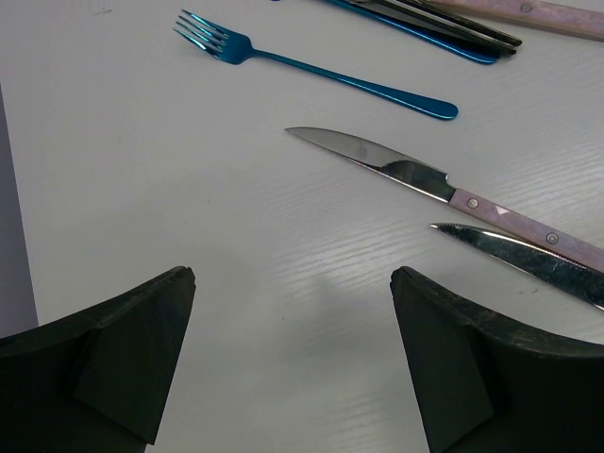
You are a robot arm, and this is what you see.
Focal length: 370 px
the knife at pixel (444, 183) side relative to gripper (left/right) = right
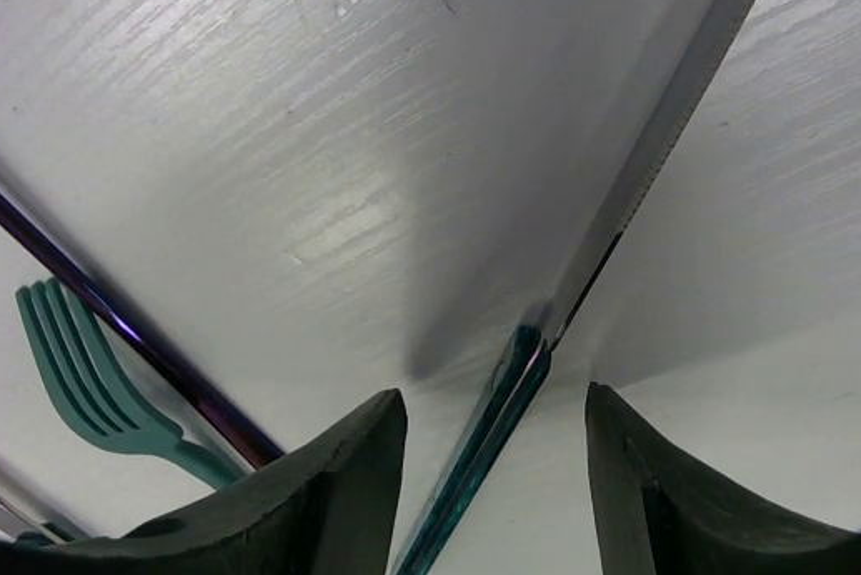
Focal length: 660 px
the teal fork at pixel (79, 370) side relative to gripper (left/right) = left
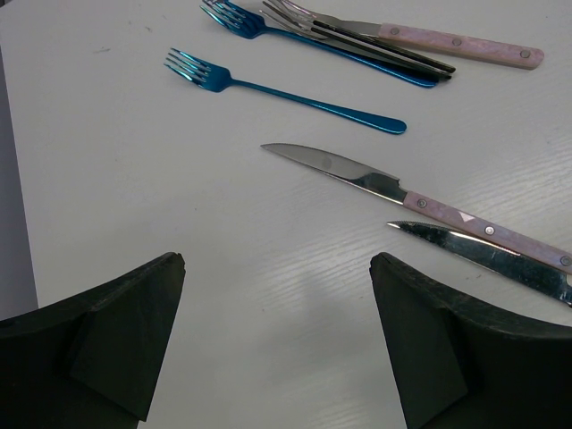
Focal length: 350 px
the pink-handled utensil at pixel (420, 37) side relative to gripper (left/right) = right
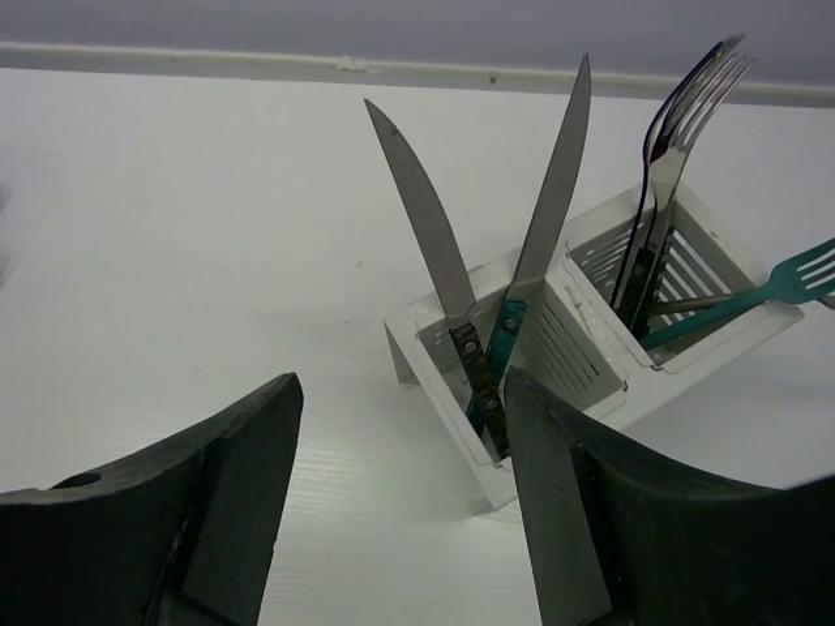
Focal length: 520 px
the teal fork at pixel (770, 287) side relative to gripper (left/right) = right
